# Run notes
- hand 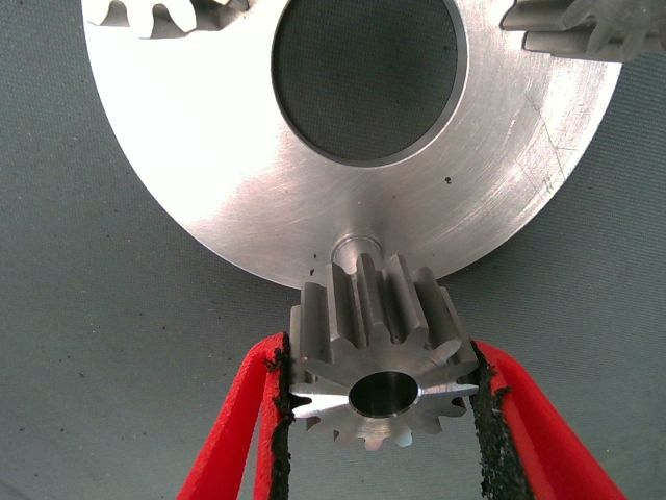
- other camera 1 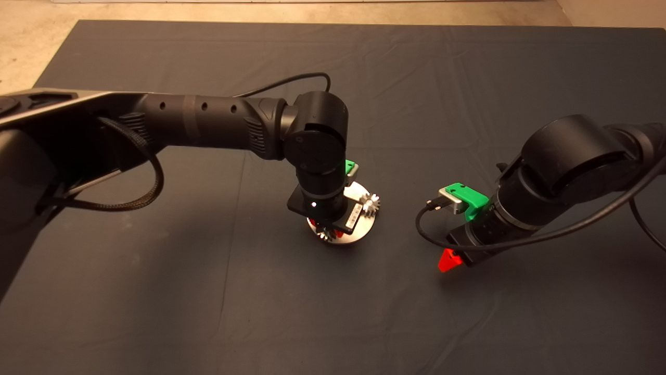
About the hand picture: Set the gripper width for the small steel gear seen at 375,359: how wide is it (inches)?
1.5

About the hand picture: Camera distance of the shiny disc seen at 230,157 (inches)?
4.3

